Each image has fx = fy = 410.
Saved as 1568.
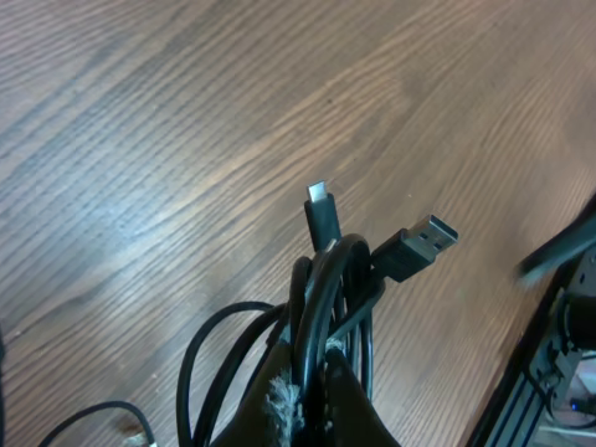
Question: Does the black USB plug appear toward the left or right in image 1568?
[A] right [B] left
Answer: [A] right

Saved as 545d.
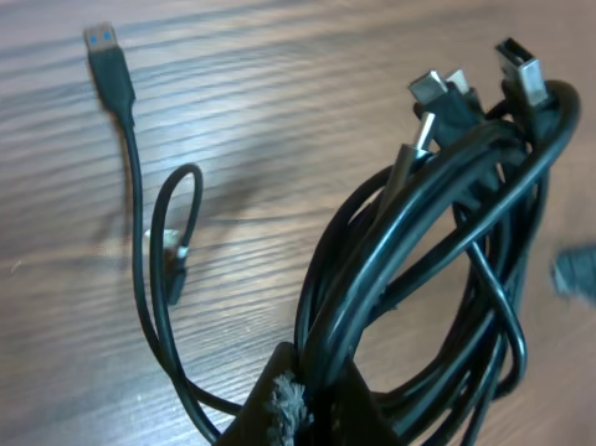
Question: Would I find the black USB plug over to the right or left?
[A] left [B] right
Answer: [A] left

